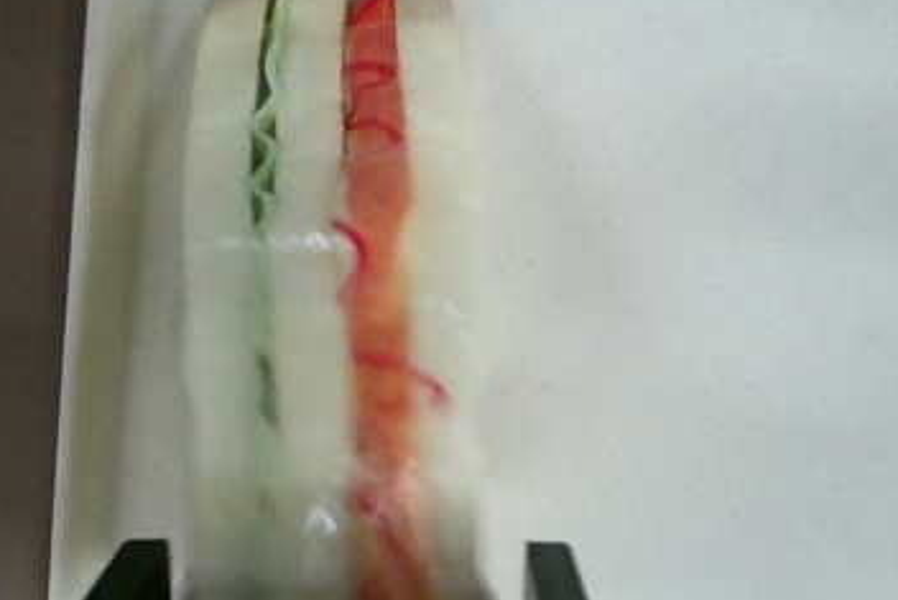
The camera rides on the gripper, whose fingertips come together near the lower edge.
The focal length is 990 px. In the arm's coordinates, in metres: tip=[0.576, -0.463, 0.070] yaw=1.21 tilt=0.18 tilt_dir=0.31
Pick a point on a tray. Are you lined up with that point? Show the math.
Tray: pixel (858, 328)
Where the gripper would land: (352, 583)
Gap right in the image ~ 0.125 m
Gap up in the image ~ 0.012 m
Image right, in the arm's axes = (cos(yaw), sin(yaw)) = (cos(1.21), sin(1.21)) = (0.353, 0.936)
Image up, in the arm's axes = (-sin(yaw), cos(yaw)) = (-0.936, 0.353)
Move = gap right * image right + gap up * image up = 0.125 * (0.353, 0.936) + 0.012 * (-0.936, 0.353) = (0.033, 0.121) m
Goal = tip + move = (0.576, -0.463) + (0.033, 0.121) = (0.609, -0.342) m
Distance to move = sqrt(0.033**2 + 0.121**2) = 0.125 m
Lined up (within 0.02 m)? 0.125 >= 0.02, so no
